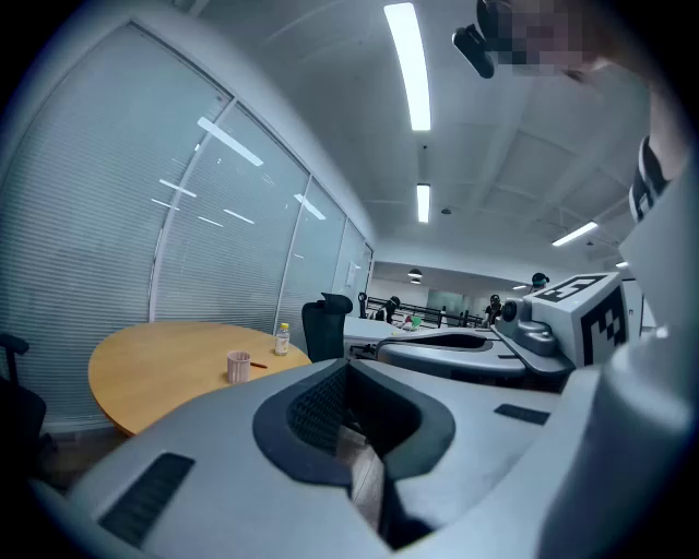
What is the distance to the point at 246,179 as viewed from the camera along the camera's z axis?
1.042m

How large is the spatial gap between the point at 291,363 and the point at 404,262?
3.729 meters

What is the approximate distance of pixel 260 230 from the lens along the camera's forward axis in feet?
4.170

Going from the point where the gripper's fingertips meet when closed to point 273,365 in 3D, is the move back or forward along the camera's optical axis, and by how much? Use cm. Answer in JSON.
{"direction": "forward", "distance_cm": 56.0}

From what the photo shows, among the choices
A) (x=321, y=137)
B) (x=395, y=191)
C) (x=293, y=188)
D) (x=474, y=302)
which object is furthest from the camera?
(x=474, y=302)

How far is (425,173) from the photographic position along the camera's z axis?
2.518 metres

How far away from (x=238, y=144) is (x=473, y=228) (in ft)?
15.228

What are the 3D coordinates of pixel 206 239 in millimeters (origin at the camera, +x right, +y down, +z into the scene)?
(-948, -273, 894)

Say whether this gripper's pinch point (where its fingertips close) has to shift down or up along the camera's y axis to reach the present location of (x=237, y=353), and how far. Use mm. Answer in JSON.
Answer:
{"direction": "down", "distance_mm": 223}

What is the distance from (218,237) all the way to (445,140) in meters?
3.051

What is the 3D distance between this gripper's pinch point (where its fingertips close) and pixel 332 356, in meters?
1.236

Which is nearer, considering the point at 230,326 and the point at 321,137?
the point at 230,326

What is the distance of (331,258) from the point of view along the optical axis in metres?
2.363

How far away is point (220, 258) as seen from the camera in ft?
3.294

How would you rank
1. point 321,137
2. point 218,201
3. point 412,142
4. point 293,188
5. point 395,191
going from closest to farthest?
point 218,201 < point 293,188 < point 321,137 < point 412,142 < point 395,191

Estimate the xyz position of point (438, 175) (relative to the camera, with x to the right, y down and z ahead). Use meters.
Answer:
(1.637, -1.910, 2.483)

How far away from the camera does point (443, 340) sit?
0.136m

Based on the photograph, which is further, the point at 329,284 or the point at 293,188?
the point at 329,284

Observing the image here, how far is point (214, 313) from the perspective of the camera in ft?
3.316

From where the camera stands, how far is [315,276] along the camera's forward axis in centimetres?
208.6

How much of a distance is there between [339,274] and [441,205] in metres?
2.820

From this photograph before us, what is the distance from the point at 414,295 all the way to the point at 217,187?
566.0 centimetres

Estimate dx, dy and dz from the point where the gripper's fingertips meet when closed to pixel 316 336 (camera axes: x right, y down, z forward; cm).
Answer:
(-23.2, 34.4, 99.8)

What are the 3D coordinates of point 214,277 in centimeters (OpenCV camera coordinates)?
(-95.1, -1.6, 98.9)

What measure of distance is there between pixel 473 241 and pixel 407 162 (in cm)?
252.3

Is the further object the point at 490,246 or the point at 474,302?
the point at 474,302

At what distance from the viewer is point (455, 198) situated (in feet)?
9.467
